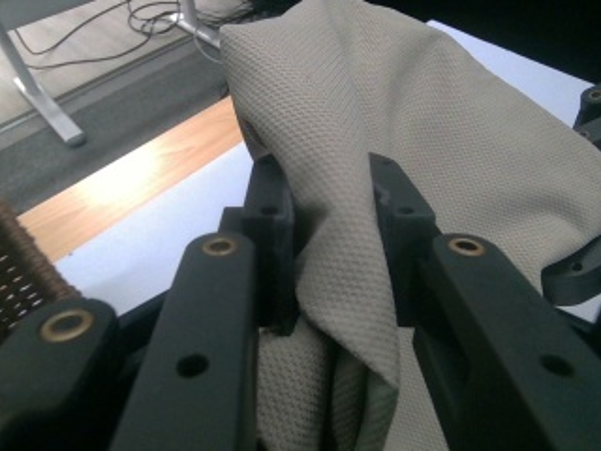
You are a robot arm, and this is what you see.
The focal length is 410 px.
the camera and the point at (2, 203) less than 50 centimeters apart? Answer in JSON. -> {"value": true}
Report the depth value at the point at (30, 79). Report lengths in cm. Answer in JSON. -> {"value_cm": 152.1}
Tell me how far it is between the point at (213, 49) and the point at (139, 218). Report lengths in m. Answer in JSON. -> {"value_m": 1.712}
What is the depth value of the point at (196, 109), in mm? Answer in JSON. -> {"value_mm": 1584}
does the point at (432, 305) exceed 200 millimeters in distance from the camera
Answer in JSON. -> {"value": false}
